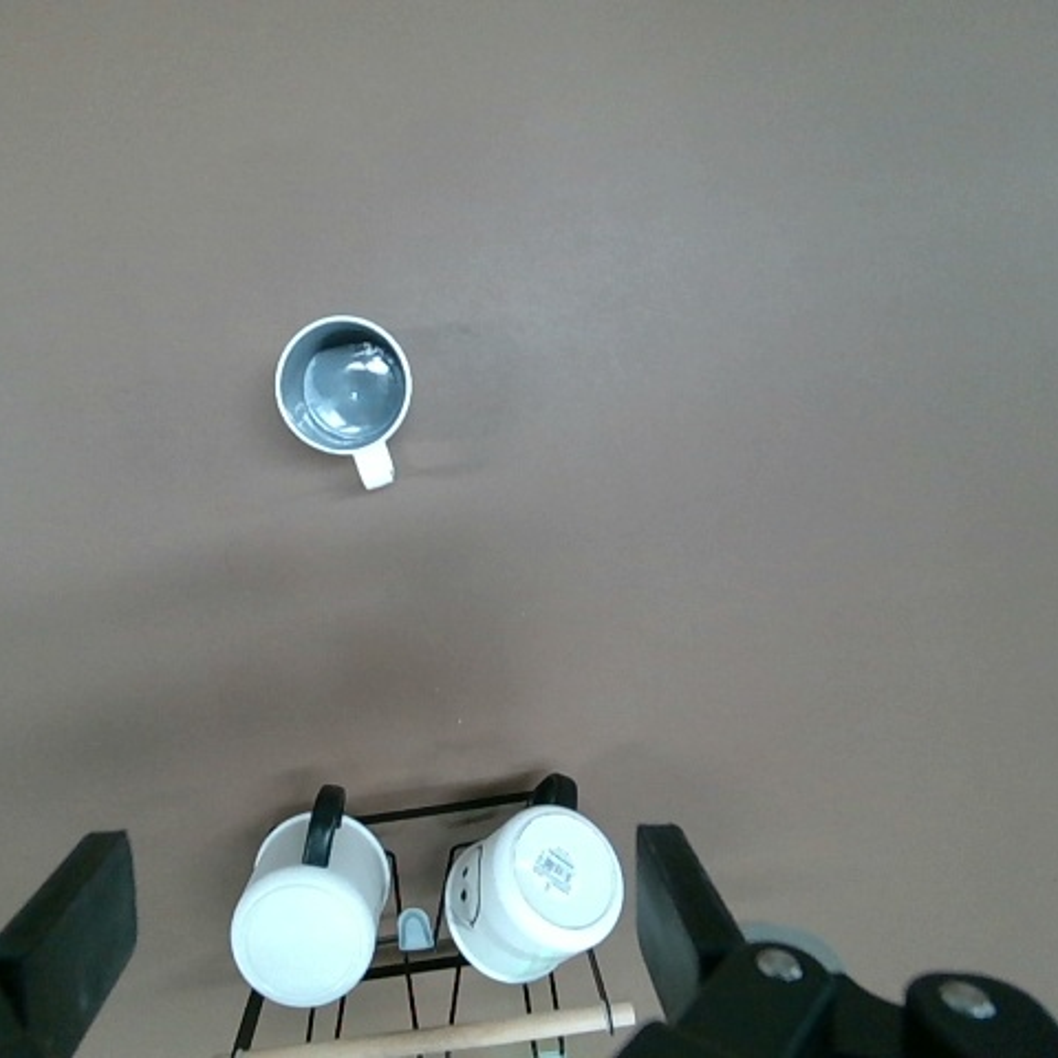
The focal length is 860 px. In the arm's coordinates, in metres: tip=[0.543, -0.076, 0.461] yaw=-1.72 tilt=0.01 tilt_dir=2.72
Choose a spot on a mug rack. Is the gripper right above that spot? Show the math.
Mug rack: at (536, 1026)
Spot straight below the gripper: (422, 537)
Gap right in the picture ≈ 0.065 m
Gap up in the picture ≈ -0.271 m
Picture right, in the arm's axes = (cos(yaw), sin(yaw)) = (cos(-1.72), sin(-1.72)) = (-0.149, -0.989)
Picture up, in the arm's axes = (-sin(yaw), cos(yaw)) = (0.989, -0.149)
Move = gap right · picture right + gap up · picture up = 0.065 · (-0.149, -0.989) + (-0.271) · (0.989, -0.149) = (-0.278, -0.024) m
New position = tip + move = (0.543, -0.076) + (-0.278, -0.024) = (0.265, -0.100) m
Length of the move = √((-0.278)² + (-0.024)²) = 0.279 m
Lined up (within 0.02 m)? 0.279 ≥ 0.02, so no
